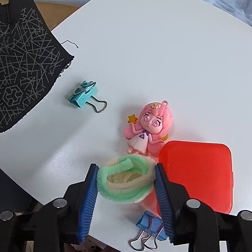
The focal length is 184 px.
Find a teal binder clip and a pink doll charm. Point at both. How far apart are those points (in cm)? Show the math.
Teal binder clip: pixel (83, 95), depth ≈ 16.0 cm
Pink doll charm: pixel (152, 124), depth ≈ 14.3 cm
Offset across the image ≈ 6.4 cm
Depth offset = 16.0 − 14.3 = 1.7 cm
Straight-line distance = √(offset across the image² + depth offset²) = √(6.4² + 1.7²) = 6.6 cm
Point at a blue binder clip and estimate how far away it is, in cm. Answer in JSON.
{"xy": [149, 229], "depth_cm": 12.3}
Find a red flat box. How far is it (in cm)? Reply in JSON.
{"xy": [197, 175], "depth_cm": 12.4}
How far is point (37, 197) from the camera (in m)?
0.133
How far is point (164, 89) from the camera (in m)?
0.178
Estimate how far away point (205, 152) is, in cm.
13.2
